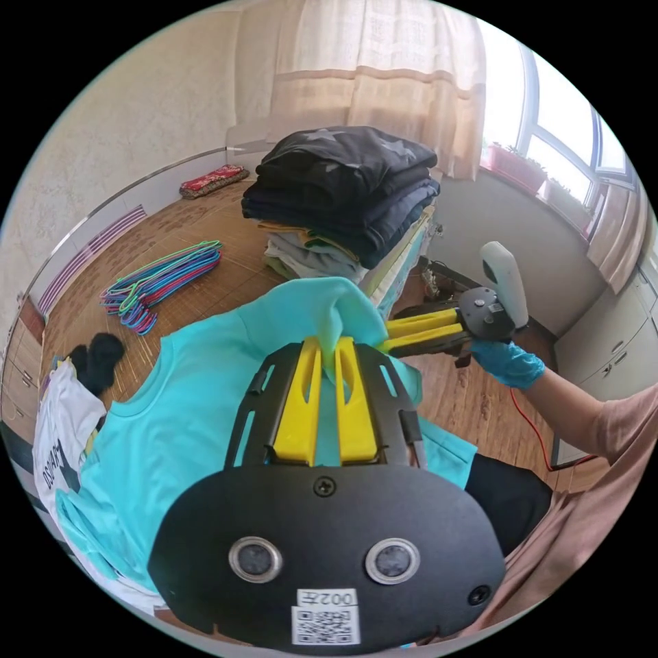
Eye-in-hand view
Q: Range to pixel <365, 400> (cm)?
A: It's 7.9 cm away.
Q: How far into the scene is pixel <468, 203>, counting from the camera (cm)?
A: The camera is 108.5 cm from pixel <468, 203>.
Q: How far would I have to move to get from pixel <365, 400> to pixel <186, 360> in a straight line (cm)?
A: The distance is about 44.9 cm.
